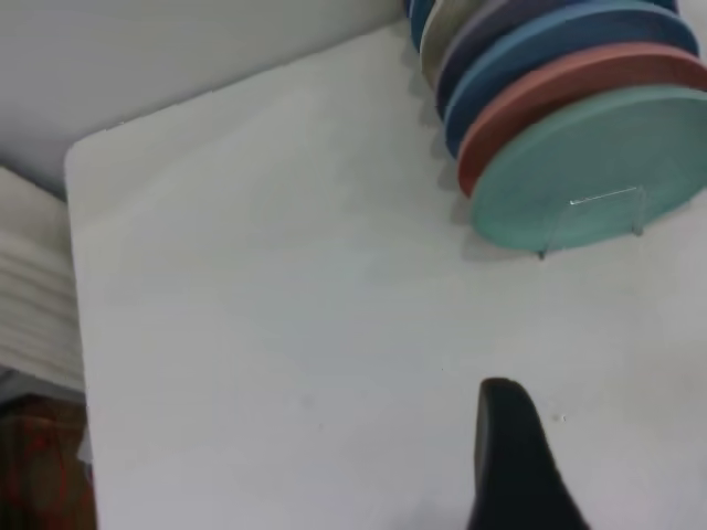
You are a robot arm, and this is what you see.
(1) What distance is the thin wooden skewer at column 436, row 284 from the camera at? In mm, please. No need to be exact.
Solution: not in frame
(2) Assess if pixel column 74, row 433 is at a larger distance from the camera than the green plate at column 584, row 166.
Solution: yes
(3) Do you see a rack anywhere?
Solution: yes
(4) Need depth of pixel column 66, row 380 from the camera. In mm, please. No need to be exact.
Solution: 905
